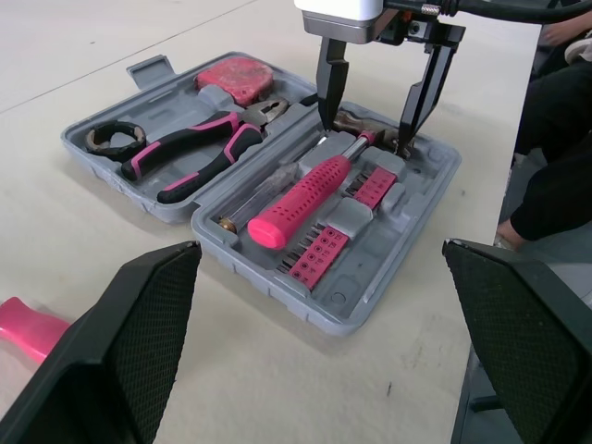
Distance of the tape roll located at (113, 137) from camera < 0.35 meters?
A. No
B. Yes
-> B
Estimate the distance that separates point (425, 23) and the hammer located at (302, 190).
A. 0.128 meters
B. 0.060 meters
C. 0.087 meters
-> A
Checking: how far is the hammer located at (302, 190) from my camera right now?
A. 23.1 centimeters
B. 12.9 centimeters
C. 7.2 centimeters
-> A
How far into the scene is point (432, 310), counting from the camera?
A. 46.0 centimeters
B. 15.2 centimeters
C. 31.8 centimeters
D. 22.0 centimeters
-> D
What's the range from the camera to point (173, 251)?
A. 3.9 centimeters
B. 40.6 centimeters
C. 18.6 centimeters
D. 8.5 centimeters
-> D
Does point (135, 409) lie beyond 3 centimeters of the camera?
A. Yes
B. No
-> A
